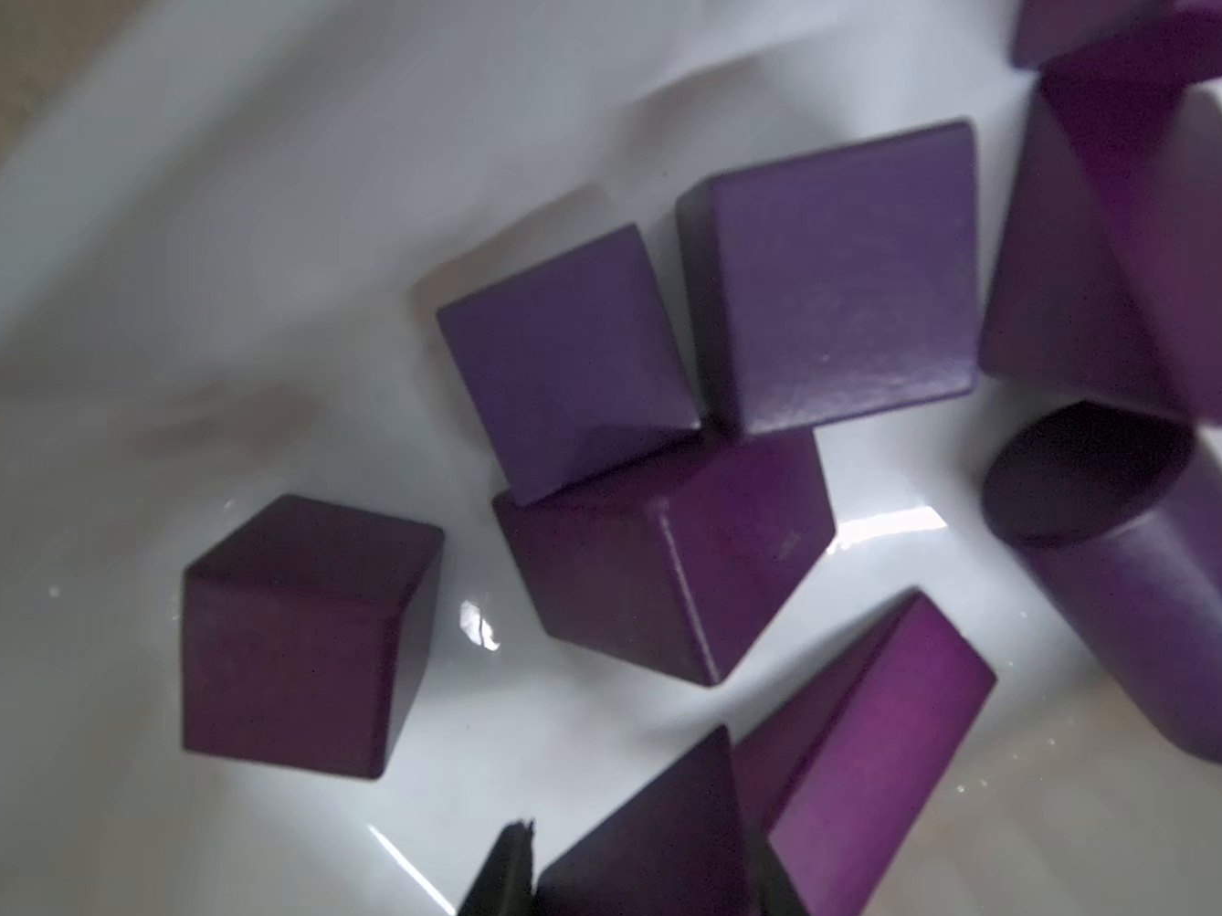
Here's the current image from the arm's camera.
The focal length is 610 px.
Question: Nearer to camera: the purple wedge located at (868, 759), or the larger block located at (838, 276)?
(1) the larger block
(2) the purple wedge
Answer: 1

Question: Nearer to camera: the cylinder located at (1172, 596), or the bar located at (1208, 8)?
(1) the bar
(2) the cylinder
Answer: 1

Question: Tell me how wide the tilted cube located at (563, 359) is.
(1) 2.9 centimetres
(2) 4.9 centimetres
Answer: 1

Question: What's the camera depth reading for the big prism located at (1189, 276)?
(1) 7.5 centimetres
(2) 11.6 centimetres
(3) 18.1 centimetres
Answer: 1

